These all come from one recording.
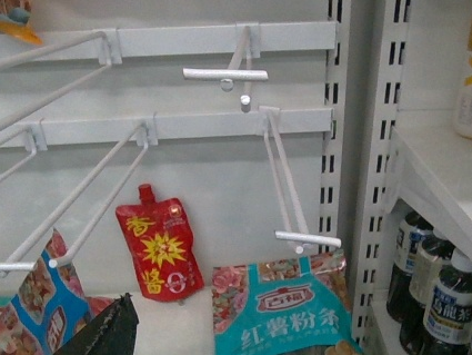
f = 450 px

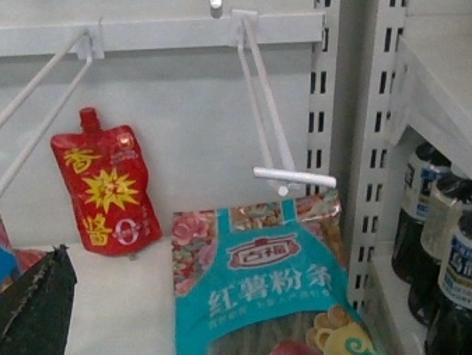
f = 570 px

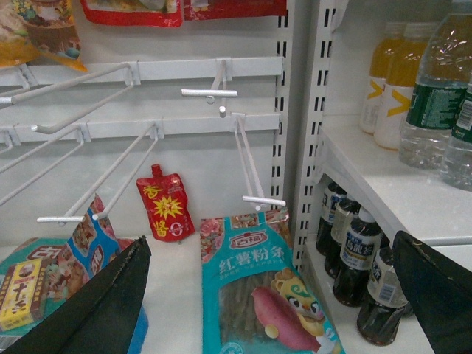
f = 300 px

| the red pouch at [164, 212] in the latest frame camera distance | 63 cm |
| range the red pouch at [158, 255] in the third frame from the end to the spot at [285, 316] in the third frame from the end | 20 cm |
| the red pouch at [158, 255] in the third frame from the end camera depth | 63 cm |
